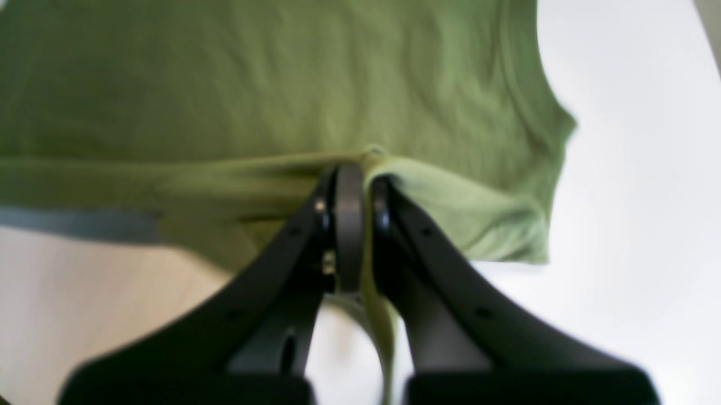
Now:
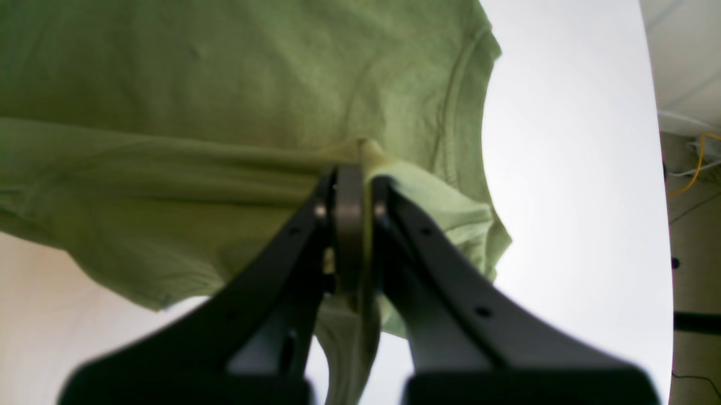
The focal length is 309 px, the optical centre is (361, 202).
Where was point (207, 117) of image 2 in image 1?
[293, 64]
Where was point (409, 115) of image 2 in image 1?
[464, 36]
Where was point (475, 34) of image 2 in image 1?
out of view
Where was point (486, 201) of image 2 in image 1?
[547, 95]
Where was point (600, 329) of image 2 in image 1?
[683, 197]
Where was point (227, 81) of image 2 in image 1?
[307, 36]
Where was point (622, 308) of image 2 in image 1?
[705, 177]
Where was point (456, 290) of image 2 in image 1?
on the gripper
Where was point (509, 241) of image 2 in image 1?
[574, 126]
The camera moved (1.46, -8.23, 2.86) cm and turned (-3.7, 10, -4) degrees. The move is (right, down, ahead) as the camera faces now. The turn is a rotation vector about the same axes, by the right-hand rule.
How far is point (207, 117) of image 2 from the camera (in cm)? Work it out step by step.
Match in image 1: (293, 64)
Lens distortion: small
With the camera's turn undone = (293, 64) rotated by (3.7, -10, 4) degrees = (242, 24)
Parallax in y = 24 - 117 = -93 px
Pixels from centre = 24 - 202 = -178 px
Depth = (focal length · move down - pixels from centre · move ahead) / parallax = (309 · (-8.23) - (-178) · 2.86) / (-93) = (-2543.07 - (-509.08)) / (-93) = -2033.99 / (-93) = 21.9 cm
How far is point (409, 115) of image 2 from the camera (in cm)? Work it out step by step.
Match in image 1: (464, 36)
Lens distortion: small
With the camera's turn undone = (464, 36) rotated by (3.7, -10, 4) degrees = (421, 23)
Parallax in y = 23 - 115 = -92 px
Pixels from centre = 23 - 202 = -179 px
Depth = (focal length · move down - pixels from centre · move ahead) / parallax = (309 · (-8.23) - (-179) · 2.86) / (-92) = (-2543.07 - (-511.94)) / (-92) = -2031.13 / (-92) = 22.1 cm
